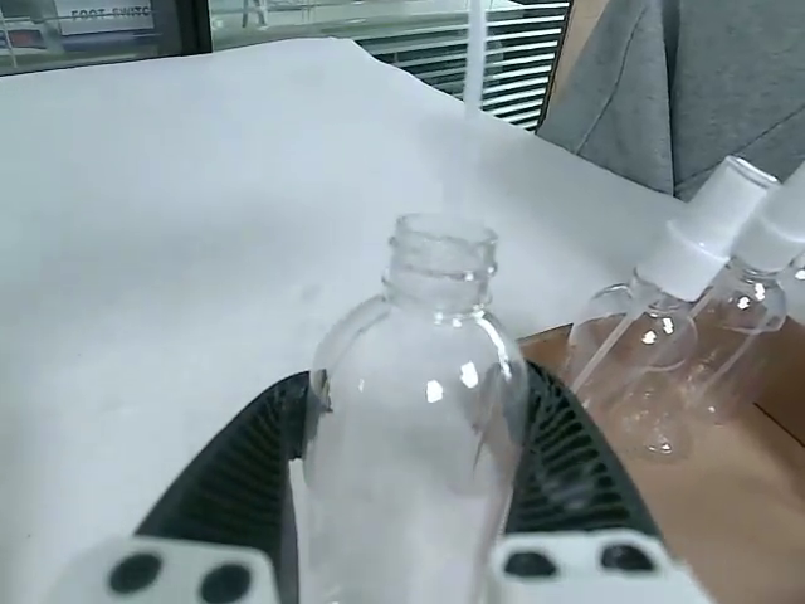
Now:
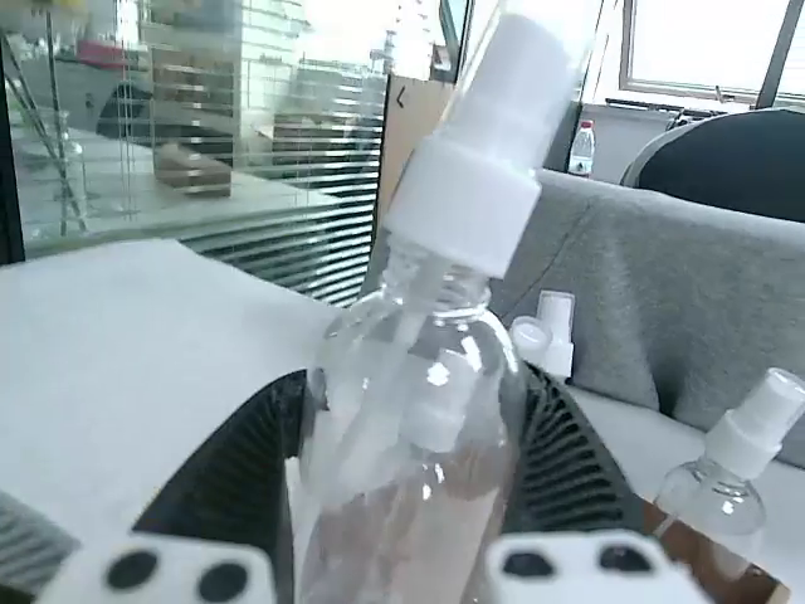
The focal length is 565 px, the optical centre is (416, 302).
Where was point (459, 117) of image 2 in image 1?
moved
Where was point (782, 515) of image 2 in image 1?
out of view
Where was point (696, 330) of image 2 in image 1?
out of view
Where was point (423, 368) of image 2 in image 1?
moved
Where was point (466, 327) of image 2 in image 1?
moved
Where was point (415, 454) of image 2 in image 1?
moved
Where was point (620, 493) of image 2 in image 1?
on the gripper
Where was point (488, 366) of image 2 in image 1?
moved
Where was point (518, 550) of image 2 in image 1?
on the gripper
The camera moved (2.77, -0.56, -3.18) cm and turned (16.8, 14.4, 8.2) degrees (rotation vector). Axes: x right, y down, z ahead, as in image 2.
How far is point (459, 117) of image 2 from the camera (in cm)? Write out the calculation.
Same point in image 1: it moved, so can't triangulate
Estimated depth ~ 9.8 cm
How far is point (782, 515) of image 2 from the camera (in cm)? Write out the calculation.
Same point in image 1: out of view, so can't triangulate
Estimated depth ~ 40.7 cm
